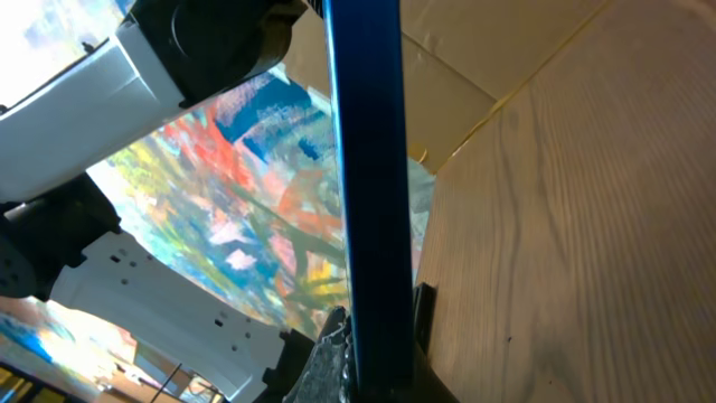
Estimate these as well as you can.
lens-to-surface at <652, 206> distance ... 0.278 m.
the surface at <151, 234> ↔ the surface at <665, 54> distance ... 1.567 m.
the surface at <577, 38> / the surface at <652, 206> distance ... 0.393 m.
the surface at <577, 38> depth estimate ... 0.555 m.
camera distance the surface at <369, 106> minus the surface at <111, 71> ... -0.153 m.
